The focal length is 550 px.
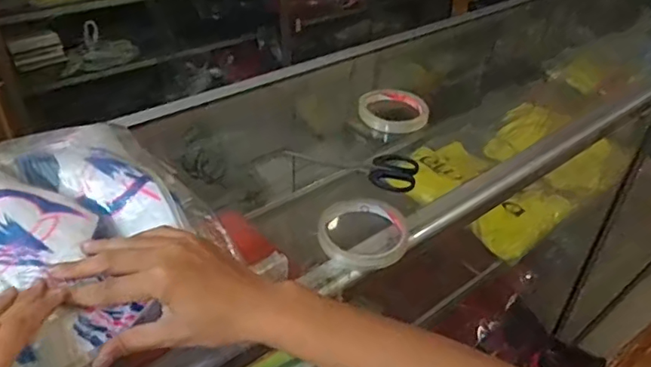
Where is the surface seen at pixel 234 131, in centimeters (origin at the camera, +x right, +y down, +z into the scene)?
(-41.0, -24.0, 251.8)

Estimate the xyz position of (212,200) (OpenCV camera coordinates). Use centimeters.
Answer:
(-52.3, 7.7, 258.9)

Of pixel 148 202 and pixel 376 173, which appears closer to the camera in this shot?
pixel 148 202

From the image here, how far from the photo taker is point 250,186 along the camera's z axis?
100.99 inches

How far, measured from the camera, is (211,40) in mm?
2130

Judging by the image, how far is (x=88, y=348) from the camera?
0.385m

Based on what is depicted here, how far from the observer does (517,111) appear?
1009mm

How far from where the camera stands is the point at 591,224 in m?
1.230

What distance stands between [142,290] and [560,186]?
820 mm

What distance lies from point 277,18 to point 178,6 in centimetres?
39.4

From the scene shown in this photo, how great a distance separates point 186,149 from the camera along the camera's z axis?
254.4 cm

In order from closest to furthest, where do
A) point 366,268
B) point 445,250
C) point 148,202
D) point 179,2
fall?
point 148,202
point 366,268
point 445,250
point 179,2

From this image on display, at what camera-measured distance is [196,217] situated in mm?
457

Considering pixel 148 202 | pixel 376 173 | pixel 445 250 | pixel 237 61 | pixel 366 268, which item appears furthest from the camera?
pixel 237 61

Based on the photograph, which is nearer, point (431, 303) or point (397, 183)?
point (397, 183)

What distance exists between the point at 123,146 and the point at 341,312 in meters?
0.286

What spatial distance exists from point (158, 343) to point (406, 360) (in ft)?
0.559

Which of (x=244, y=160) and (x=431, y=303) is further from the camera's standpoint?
(x=244, y=160)

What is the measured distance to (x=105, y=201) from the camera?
464 millimetres

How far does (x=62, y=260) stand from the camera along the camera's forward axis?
1.346ft

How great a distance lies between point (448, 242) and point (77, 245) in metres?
0.708

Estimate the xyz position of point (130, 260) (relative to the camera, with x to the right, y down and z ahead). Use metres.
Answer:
(-0.135, 0.053, 0.392)

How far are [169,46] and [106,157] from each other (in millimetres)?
1586
